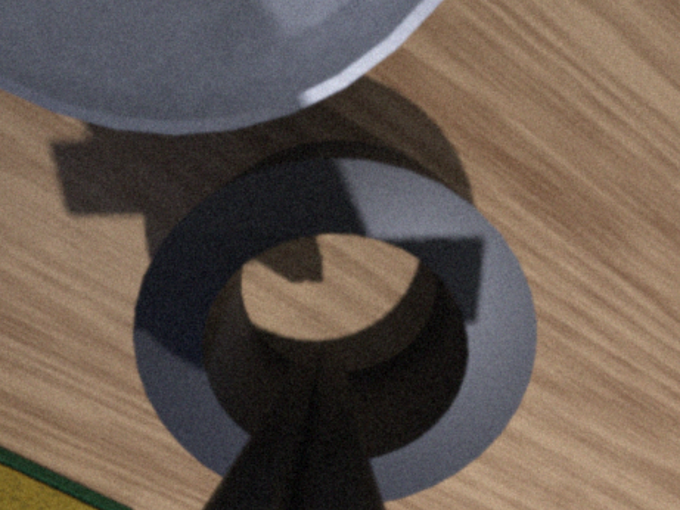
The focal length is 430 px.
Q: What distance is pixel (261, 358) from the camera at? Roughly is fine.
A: 17 cm
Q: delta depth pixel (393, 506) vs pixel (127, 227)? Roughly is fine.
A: 5 cm
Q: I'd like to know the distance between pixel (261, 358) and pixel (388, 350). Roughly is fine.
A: 5 cm
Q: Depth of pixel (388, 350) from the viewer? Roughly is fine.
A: 18 cm
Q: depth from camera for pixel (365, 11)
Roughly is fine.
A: 11 cm
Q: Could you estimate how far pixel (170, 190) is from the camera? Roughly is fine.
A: 16 cm
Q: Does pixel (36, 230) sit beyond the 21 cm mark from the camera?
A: no
